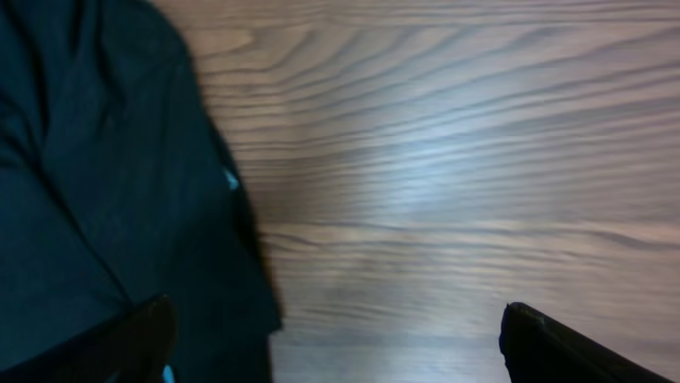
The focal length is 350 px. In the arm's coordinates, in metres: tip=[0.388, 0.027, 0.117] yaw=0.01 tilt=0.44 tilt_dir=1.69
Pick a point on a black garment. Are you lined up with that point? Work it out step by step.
Black garment: at (125, 221)
Going straight down, the gripper lands at: (349, 241)
Error right in the image ≈ -0.136 m
Error up in the image ≈ 0.011 m
Image right, in the arm's axes = (cos(yaw), sin(yaw)) = (cos(0.01), sin(0.01)) = (1.000, 0.010)
Image up, in the arm's axes = (-sin(yaw), cos(yaw)) = (-0.010, 1.000)
Move = error right * image right + error up * image up = -0.136 * (1.000, 0.010) + 0.011 * (-0.010, 1.000) = (-0.136, 0.010) m
Goal = tip + move = (0.388, 0.027) + (-0.136, 0.010) = (0.252, 0.037) m
Length of the move = sqrt((-0.136)^2 + 0.010^2) = 0.136 m
Lined up (within 0.02 m)? 0.136 >= 0.02, so no
